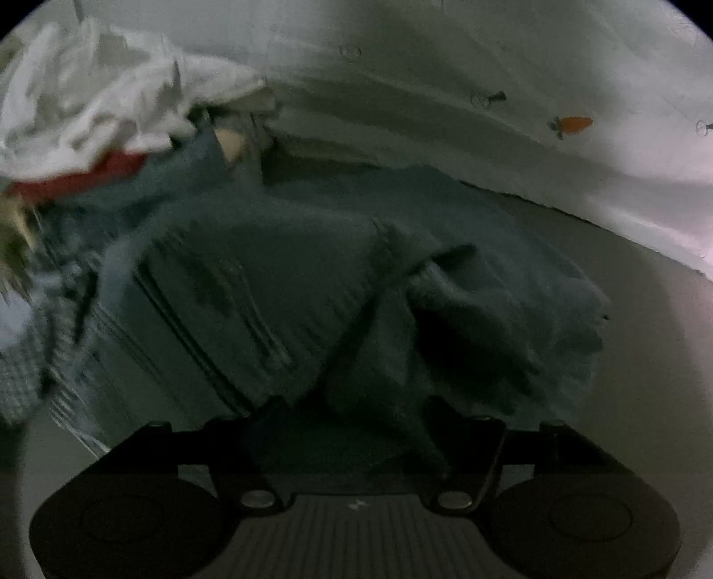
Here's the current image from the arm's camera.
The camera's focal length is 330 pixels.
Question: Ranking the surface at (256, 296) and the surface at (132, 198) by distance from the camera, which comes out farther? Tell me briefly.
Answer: The surface at (132, 198) is deeper.

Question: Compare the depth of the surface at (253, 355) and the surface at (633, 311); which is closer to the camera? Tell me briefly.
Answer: The surface at (253, 355) is closer.

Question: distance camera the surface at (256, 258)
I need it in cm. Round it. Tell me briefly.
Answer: I'd estimate 22 cm.

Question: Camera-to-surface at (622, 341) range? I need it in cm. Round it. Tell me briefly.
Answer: Depth: 29 cm.

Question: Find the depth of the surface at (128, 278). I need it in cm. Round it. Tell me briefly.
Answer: It's about 22 cm away.

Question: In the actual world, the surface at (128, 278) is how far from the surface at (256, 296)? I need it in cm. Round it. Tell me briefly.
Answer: My estimate is 12 cm.

